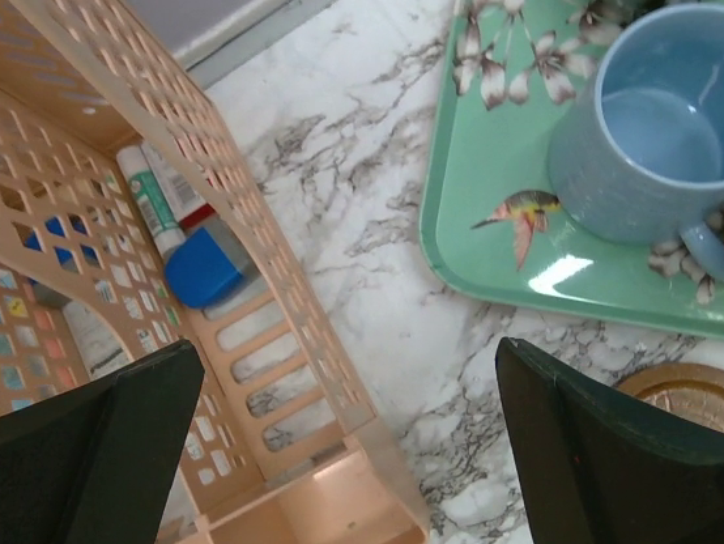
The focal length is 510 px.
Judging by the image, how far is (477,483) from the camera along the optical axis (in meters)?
0.30

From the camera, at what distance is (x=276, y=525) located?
294 millimetres

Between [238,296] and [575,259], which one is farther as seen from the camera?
[238,296]

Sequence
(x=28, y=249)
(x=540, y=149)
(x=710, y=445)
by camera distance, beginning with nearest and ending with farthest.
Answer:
(x=710, y=445) < (x=28, y=249) < (x=540, y=149)

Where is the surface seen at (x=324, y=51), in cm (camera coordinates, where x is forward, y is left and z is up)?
(36.9, 2.6, 15.7)

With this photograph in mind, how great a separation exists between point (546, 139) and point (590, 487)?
0.28 metres

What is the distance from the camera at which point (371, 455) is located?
234 mm

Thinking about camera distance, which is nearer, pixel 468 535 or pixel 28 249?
pixel 28 249

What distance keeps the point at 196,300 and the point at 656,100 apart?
29.9 centimetres

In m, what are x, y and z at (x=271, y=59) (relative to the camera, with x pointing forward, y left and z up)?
(0.375, 0.066, 0.154)

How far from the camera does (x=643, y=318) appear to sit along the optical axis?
29.6 cm

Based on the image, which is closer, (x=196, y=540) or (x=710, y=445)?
(x=710, y=445)

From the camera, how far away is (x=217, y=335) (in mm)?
339

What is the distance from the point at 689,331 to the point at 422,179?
0.18 meters

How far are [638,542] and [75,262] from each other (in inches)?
10.61

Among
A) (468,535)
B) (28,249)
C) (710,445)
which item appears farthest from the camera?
(468,535)

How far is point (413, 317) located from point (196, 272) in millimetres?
140

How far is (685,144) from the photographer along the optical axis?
0.29m

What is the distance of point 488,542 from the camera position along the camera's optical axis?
0.29m

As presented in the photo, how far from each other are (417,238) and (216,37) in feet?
0.72

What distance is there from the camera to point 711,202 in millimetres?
236

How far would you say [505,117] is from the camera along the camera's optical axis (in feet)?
1.09

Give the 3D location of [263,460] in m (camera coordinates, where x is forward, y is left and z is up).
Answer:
(0.318, 0.062, -0.118)
